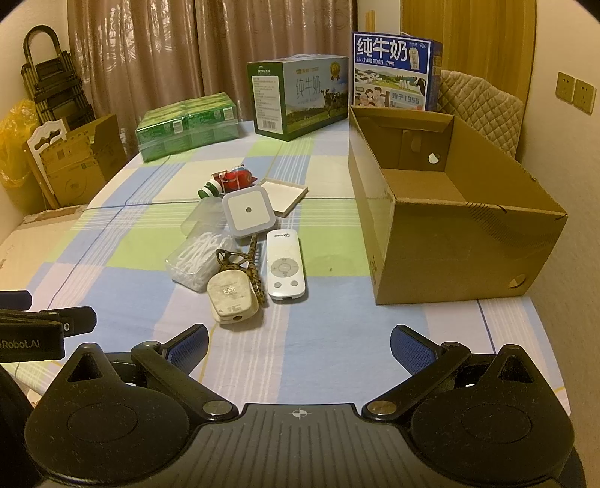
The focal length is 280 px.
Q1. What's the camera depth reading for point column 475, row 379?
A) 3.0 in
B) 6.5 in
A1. A) 3.0 in

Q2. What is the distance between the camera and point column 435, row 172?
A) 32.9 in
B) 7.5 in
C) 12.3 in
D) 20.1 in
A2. D) 20.1 in

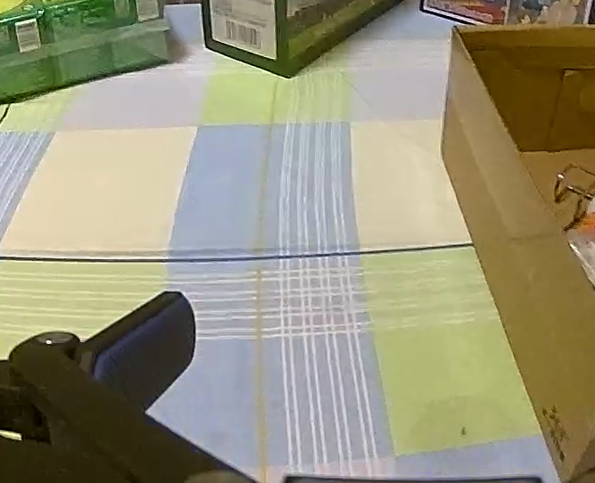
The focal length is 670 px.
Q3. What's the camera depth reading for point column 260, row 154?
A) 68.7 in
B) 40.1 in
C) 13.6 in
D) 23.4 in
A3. D) 23.4 in

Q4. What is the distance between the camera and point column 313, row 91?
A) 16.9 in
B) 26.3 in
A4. B) 26.3 in

